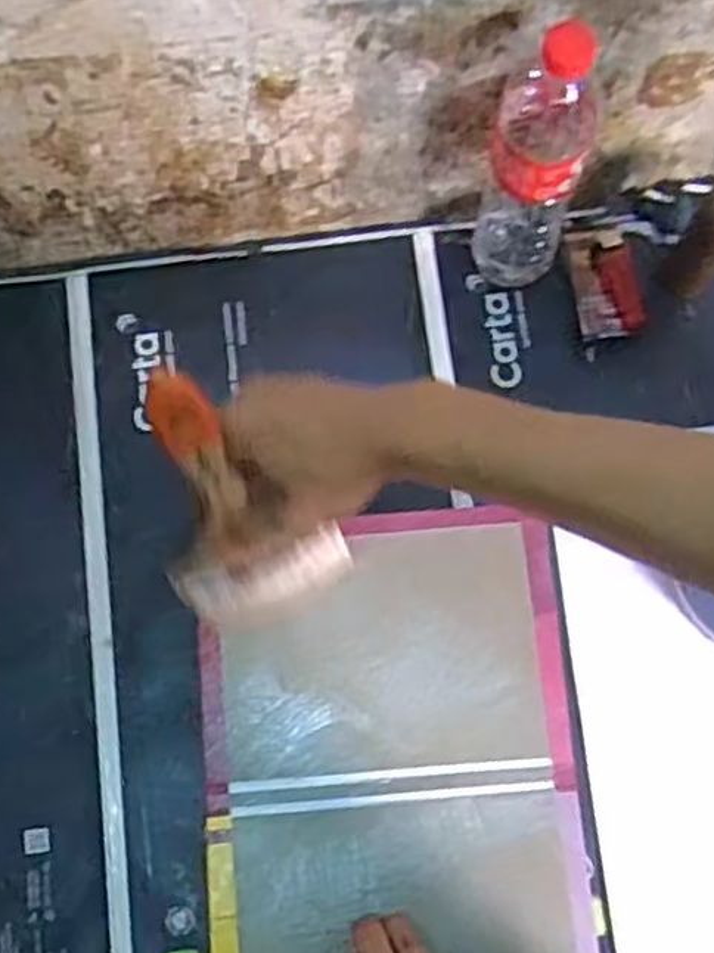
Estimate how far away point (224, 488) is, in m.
0.484
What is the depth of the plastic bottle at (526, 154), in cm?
65.2
